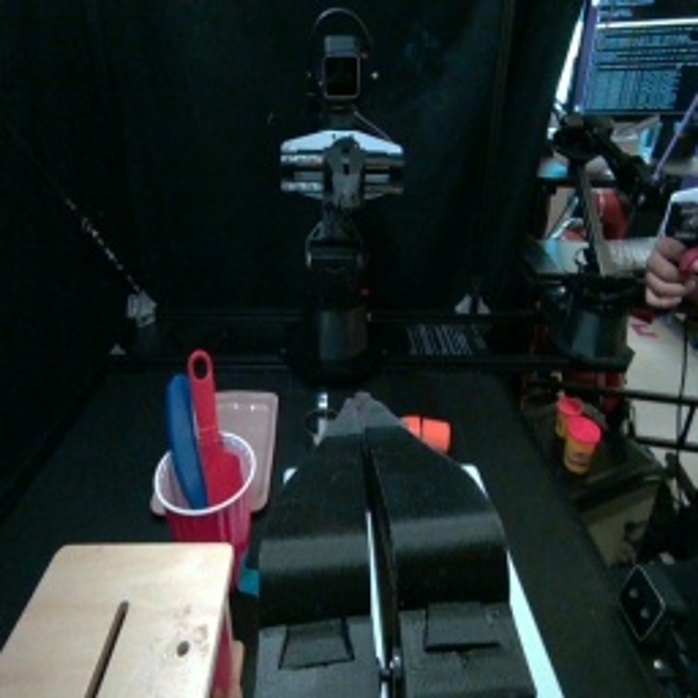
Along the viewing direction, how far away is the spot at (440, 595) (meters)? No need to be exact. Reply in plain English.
The spot at (440, 595) sits 0.07 m from the camera.

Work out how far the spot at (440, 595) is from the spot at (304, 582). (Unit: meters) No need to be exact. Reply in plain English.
From the spot at (440, 595) to the spot at (304, 582) it is 0.02 m.

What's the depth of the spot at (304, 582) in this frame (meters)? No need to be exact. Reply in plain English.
Relative to the camera, the spot at (304, 582) sits at a depth of 0.07 m.

